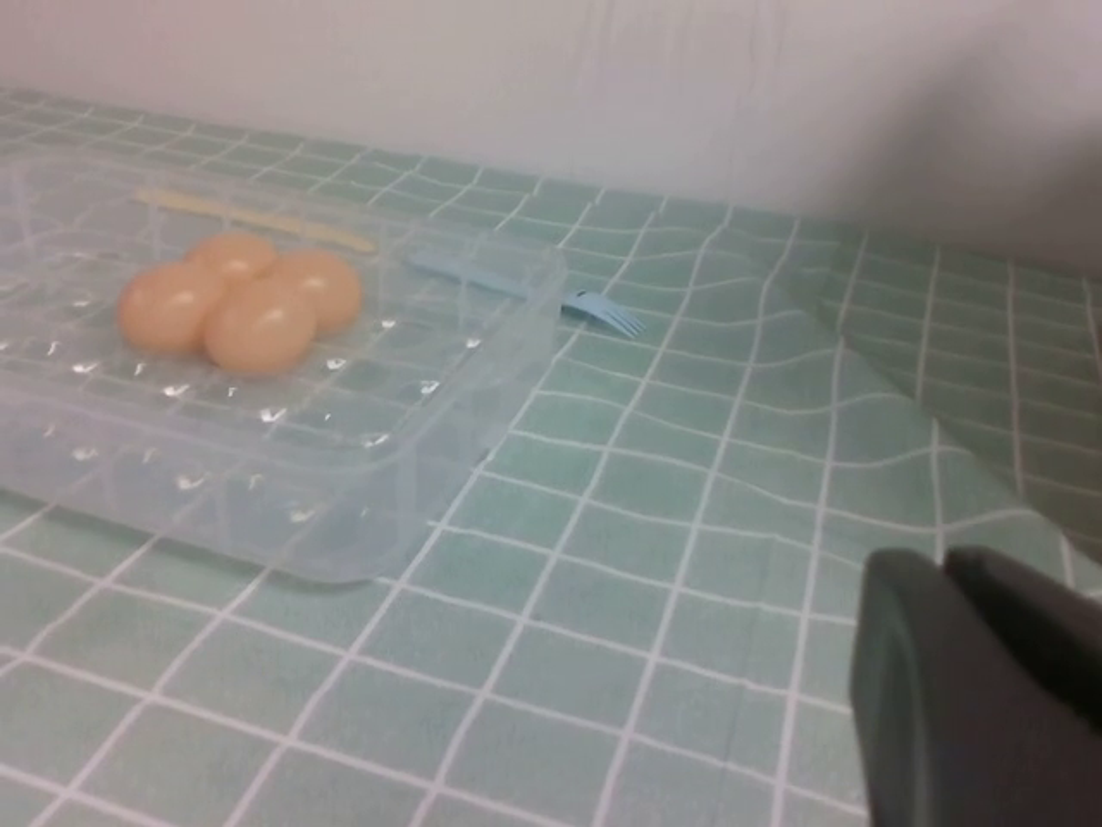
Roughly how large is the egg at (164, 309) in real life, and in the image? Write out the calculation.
Physical size ≈ 4.7 cm
Endpoints: (147, 351), (186, 262)
Apparent size = √((186 − 147)² + (351 − 262)²) = 97 px
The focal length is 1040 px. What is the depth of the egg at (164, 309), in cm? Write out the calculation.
Distance = focal length × physical size ÷ apparent size = 1040 × 4.7 ÷ 97 = 50.4 cm
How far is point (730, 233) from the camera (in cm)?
70.4
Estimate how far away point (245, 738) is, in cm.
31.0
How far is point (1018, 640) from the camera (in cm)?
9.2
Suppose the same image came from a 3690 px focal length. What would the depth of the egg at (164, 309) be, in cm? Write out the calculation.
Distance = focal length × physical size ÷ apparent size = 3690 × 4.7 ÷ 97 = 178.8 cm
